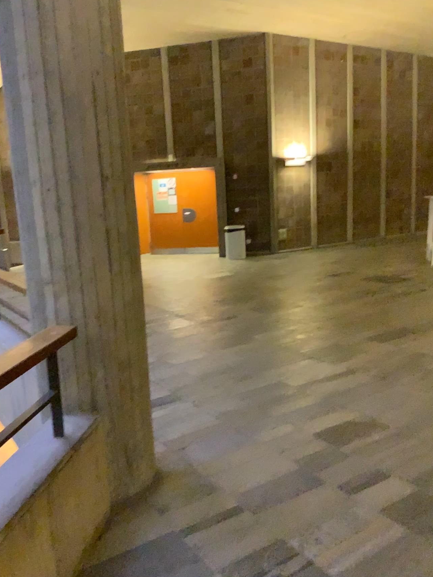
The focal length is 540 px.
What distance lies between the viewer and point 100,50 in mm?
2235

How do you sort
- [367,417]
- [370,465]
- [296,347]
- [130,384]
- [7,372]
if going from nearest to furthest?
[7,372] < [130,384] < [370,465] < [367,417] < [296,347]

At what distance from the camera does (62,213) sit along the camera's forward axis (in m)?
2.28

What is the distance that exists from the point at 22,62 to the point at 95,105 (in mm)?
334

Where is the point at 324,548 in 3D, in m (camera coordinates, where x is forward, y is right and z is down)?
(2.17, 0.44, 1.06)

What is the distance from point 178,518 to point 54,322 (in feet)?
3.43

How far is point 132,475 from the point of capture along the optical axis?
260 cm

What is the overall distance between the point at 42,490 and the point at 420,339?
3.94 metres

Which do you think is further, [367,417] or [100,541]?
[367,417]

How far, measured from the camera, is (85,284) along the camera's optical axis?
2.35 meters

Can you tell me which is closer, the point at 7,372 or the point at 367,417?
the point at 7,372

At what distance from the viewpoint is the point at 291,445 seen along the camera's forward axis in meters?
3.07

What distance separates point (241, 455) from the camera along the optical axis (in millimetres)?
2982

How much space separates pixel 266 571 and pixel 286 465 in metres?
0.83

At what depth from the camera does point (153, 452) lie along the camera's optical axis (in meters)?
3.00

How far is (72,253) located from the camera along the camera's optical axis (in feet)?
7.59

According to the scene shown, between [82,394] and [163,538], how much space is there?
0.71m

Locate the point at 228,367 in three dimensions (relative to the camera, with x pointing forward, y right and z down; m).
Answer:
(4.49, 0.10, 0.66)

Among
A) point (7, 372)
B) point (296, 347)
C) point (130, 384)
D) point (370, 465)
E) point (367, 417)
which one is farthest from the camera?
point (296, 347)

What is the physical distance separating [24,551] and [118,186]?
57.1 inches

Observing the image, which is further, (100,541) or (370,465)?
(370,465)

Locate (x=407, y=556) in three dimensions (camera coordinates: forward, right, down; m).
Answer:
(2.09, 0.75, 1.05)

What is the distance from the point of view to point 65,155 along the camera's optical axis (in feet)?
7.33
